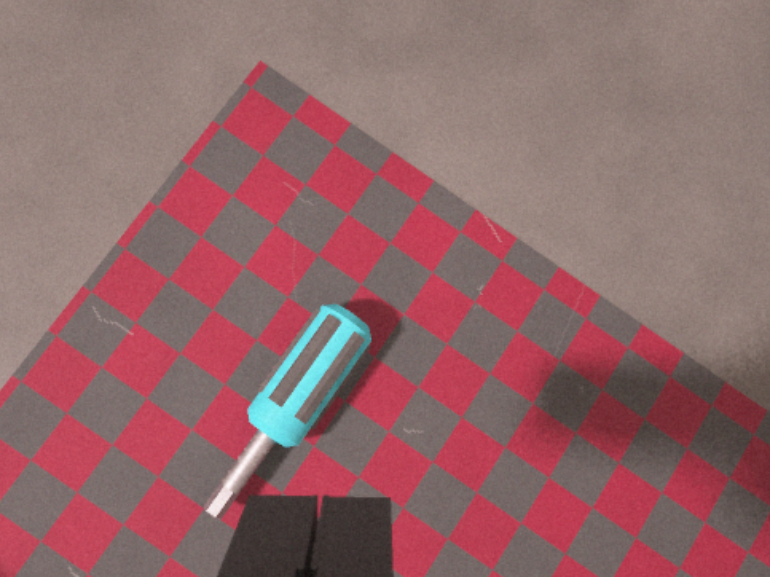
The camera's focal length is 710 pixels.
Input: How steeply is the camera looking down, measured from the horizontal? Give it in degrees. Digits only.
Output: 78
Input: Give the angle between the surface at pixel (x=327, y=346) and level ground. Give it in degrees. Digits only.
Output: 8
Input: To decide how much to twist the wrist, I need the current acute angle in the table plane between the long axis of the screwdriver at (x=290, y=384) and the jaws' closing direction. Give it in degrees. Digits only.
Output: 57
